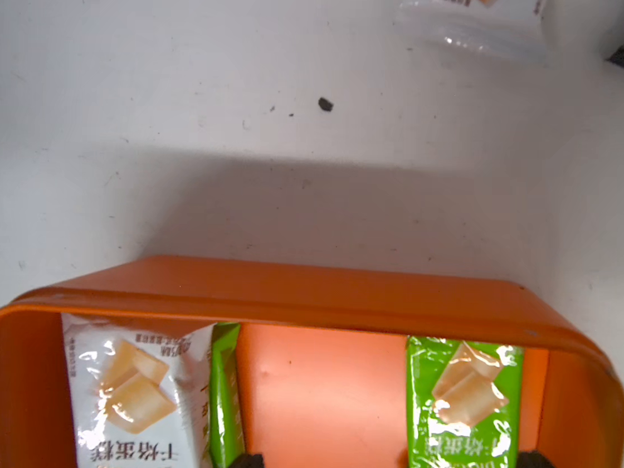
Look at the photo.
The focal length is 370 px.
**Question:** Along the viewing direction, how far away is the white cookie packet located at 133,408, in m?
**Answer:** Around 0.144 m.

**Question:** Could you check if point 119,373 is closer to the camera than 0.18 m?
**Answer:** yes

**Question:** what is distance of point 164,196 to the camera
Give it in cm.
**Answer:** Its depth is about 16.9 cm.

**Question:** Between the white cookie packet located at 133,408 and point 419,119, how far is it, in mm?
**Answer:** They're about 144 mm apart.

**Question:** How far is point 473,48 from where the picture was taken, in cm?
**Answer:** That's 13.5 cm.

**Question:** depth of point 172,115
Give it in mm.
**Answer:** 164 mm from the camera.

